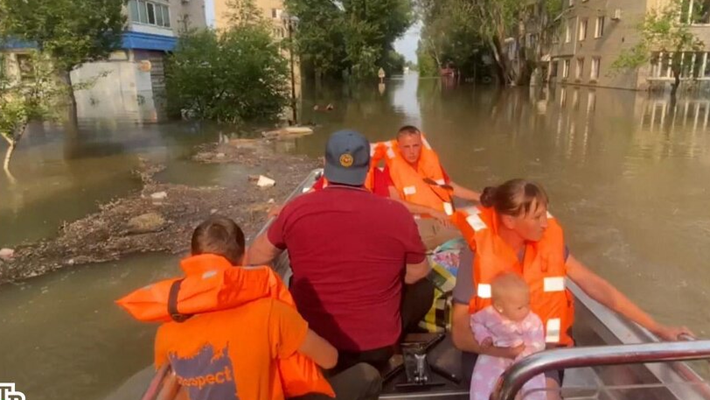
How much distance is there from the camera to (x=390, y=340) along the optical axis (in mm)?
2452

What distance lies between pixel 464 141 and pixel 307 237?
1235 cm

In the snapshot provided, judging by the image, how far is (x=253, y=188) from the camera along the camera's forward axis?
30.0 ft

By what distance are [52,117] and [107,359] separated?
320 inches

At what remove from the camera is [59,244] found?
21.8 ft

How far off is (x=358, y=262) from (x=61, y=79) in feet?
41.5

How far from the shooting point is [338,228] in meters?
2.24

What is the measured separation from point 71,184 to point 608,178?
940 cm

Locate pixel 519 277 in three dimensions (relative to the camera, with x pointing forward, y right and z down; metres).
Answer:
(2.17, 0.66, 0.31)

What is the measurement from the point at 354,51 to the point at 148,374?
32.5m

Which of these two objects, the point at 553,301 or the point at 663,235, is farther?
the point at 663,235

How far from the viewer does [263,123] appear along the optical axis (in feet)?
57.2

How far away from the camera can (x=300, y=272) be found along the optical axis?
2358 millimetres

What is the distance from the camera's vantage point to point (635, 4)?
86.3ft

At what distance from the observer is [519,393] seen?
4.17 ft

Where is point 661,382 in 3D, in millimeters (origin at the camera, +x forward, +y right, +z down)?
(1789, 1026, 609)

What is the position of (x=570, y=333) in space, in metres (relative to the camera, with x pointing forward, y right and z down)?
(2.96, 1.19, 0.73)

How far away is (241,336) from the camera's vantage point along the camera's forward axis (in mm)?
1649

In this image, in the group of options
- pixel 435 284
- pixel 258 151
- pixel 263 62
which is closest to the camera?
pixel 435 284

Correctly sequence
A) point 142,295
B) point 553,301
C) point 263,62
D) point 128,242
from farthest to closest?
point 263,62, point 128,242, point 553,301, point 142,295

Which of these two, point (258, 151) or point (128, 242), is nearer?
point (128, 242)

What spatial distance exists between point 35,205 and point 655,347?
29.7 ft

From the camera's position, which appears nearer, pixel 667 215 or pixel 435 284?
pixel 435 284
